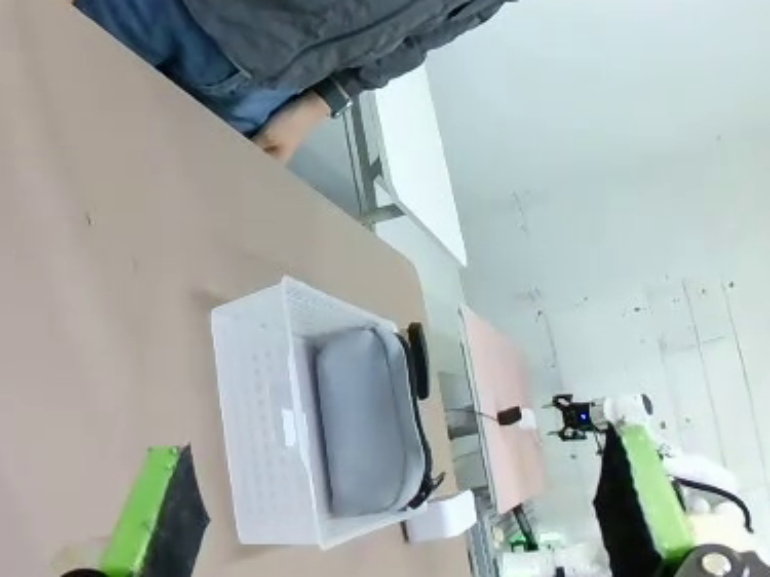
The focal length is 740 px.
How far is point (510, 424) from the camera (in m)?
2.27
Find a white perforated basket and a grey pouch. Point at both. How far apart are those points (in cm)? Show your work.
White perforated basket: at (267, 333), depth ~ 57.2 cm
Grey pouch: at (372, 374), depth ~ 72.1 cm
Offset across the image ~ 10.2 cm
Depth offset = 72.1 - 57.2 = 14.9 cm
Straight-line distance = sqrt(offset across the image**2 + depth offset**2) = sqrt(10.2**2 + 14.9**2) = 18.1 cm
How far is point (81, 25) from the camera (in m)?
0.52
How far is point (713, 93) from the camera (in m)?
3.23
